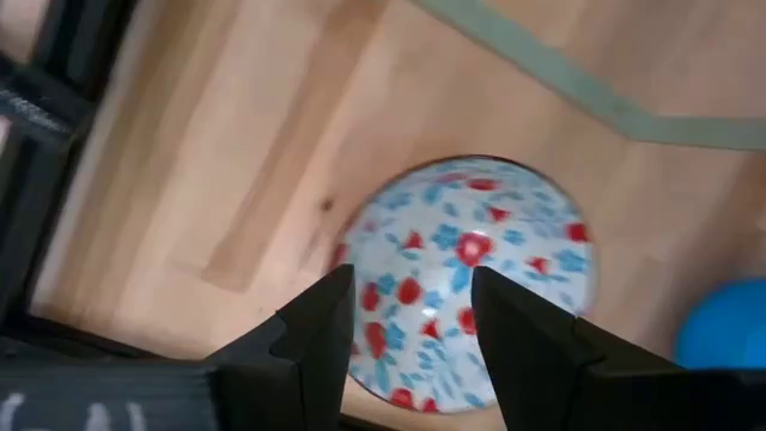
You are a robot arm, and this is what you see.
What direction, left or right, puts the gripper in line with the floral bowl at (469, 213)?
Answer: right
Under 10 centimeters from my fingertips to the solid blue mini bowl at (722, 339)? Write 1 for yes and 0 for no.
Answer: 0
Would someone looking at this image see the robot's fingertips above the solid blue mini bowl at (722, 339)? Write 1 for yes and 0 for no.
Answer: 1
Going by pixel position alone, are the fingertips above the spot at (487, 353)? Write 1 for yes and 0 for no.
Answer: 1
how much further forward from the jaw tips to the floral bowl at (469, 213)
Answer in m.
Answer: ~0.092 meters
